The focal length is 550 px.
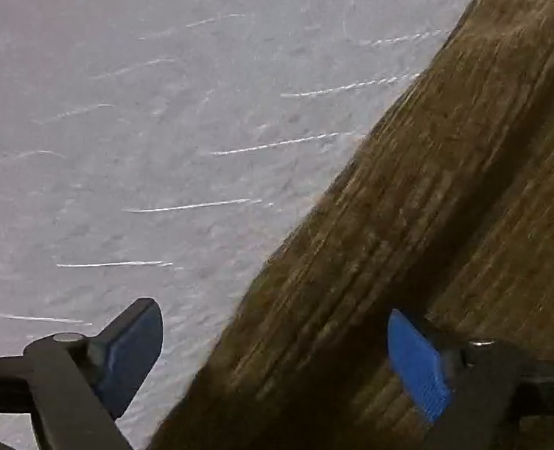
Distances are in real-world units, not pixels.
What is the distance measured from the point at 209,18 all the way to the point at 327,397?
0.884 ft

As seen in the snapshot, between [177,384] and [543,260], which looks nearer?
[543,260]

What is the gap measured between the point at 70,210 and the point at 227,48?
0.13m

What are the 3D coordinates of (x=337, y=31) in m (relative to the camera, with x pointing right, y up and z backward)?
(0.033, 0.104, -0.283)

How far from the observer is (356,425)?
0.502ft

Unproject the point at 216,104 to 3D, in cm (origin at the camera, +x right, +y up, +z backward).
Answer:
(-3.2, 6.4, -28.9)

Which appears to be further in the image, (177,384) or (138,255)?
(138,255)

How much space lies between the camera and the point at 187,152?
0.28 metres

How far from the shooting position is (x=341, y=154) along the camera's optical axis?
0.774 feet

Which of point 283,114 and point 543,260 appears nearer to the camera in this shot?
point 543,260

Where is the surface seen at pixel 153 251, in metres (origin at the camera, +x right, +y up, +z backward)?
(-0.057, -0.013, -0.250)

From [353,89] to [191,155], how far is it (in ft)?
0.29

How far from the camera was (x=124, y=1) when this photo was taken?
0.42 meters

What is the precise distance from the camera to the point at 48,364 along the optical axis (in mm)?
86

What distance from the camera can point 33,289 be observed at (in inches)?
10.65

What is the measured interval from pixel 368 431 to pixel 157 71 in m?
0.26

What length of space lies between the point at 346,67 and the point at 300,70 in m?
0.03

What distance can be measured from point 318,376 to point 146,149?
181 millimetres

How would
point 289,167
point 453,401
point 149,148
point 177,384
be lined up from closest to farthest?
1. point 453,401
2. point 177,384
3. point 289,167
4. point 149,148

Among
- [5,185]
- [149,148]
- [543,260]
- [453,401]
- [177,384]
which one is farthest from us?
[5,185]

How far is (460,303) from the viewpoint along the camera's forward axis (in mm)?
160

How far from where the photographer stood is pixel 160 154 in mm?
286

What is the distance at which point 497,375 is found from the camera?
0.08 metres
